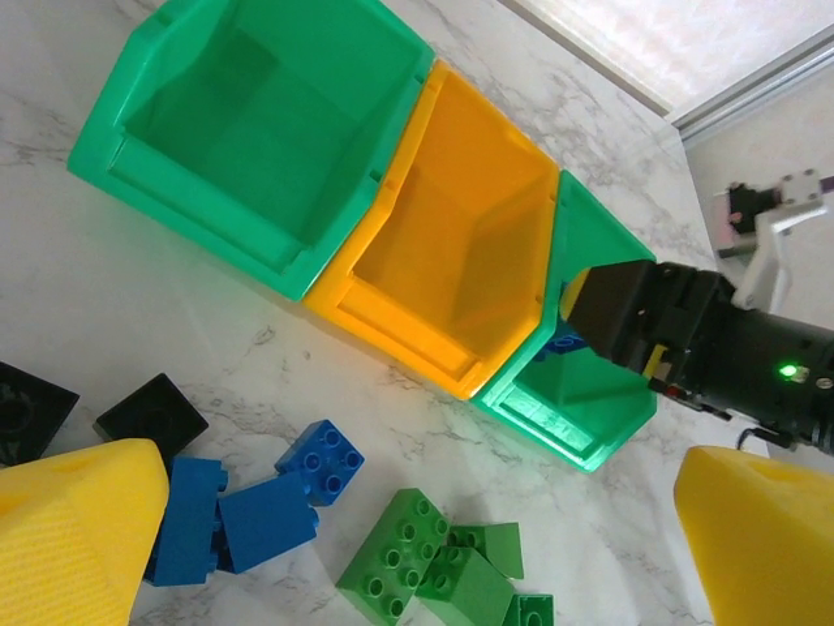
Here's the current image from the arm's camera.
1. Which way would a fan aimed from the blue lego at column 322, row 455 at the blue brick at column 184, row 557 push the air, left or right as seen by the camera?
left
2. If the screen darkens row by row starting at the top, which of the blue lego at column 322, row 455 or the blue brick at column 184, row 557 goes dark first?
the blue lego
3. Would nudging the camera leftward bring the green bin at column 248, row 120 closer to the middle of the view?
yes
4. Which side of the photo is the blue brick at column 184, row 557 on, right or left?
left
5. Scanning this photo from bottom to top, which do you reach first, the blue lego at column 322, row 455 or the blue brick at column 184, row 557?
the blue brick
